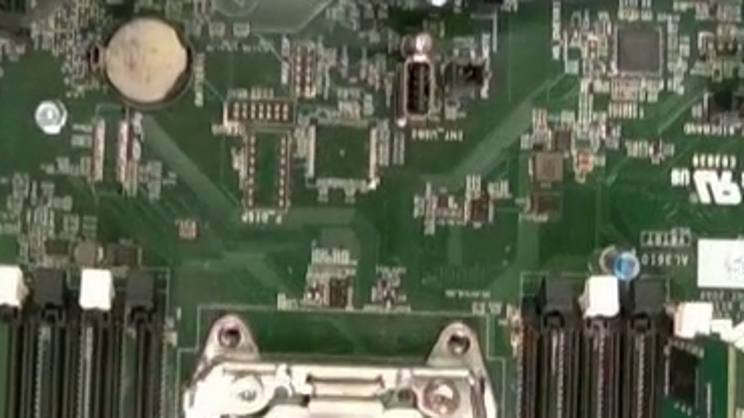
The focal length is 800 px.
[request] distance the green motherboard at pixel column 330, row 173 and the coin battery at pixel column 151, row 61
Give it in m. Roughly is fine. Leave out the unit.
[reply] 0.05
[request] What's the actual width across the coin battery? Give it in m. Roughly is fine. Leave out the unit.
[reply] 0.02
